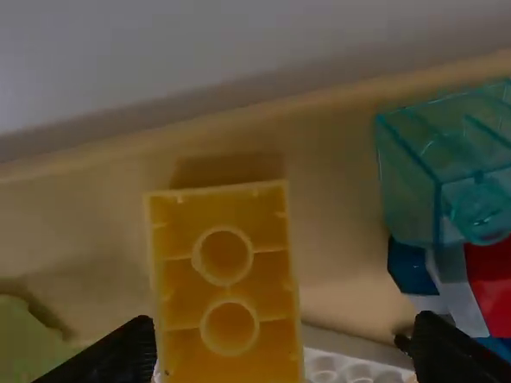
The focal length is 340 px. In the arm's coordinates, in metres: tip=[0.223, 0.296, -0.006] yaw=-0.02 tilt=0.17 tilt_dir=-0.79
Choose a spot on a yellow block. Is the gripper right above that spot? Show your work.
Yellow block: at (226, 293)
Spot straight below the gripper: (285, 332)
Offset right in the picture ≈ -0.013 m
Offset up in the picture ≈ 0.022 m
Picture right, in the arm's axes = (cos(yaw), sin(yaw)) = (cos(-0.02), sin(-0.02)) = (1.000, -0.020)
Picture up, in the arm's axes = (-sin(yaw), cos(yaw)) = (0.020, 1.000)
Move = offset right · picture right + offset up · picture up = -0.013 · (1.000, -0.020) + 0.022 · (0.020, 1.000) = (-0.013, 0.022) m
Target = tip + move = (0.223, 0.296) + (-0.013, 0.022) = (0.210, 0.318) m
Length of the move = √((-0.013)² + 0.022²) = 0.026 m
Lined up (within 0.02 m)? 0.026 ≥ 0.02, so no
